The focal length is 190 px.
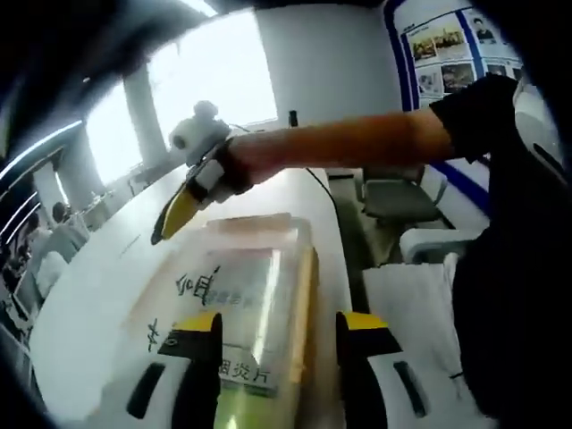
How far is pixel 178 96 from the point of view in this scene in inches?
69.52

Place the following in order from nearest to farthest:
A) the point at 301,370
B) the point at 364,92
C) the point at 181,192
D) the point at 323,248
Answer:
1. the point at 301,370
2. the point at 181,192
3. the point at 323,248
4. the point at 364,92

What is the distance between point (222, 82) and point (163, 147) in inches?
48.71

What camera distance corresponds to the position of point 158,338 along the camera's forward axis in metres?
0.11

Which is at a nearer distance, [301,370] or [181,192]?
[301,370]

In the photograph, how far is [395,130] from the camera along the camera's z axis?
19.2 cm

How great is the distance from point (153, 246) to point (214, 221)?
286 millimetres

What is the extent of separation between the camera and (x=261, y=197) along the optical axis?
19.37 inches

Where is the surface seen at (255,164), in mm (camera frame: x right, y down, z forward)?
(-35, -81, 225)

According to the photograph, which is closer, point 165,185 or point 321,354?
point 321,354

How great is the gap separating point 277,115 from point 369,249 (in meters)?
1.68

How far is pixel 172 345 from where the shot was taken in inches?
2.65

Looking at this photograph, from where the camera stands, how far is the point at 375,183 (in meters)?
1.20

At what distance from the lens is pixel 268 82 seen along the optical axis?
65.00 inches

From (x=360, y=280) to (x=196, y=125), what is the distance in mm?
406

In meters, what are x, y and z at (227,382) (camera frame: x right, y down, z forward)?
(-0.042, 0.114, 0.102)

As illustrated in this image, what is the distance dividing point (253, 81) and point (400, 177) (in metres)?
1.84

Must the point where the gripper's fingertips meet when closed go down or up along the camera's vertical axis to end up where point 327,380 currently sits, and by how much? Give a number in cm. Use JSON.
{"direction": "down", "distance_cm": 9.3}

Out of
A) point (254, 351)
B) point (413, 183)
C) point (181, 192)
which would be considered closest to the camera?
point (254, 351)

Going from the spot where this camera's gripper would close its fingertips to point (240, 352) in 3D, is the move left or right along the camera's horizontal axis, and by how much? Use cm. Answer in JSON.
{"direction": "left", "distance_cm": 3.0}

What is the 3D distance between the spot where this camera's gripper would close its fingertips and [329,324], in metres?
0.10

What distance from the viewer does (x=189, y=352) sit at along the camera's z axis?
0.214ft

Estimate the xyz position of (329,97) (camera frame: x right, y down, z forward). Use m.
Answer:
(0.496, -1.416, 1.643)

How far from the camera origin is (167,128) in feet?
6.70

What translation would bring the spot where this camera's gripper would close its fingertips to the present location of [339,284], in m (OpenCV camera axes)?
(0.074, 0.021, 0.103)

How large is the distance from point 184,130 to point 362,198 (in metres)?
1.08

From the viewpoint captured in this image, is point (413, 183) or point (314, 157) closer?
point (314, 157)
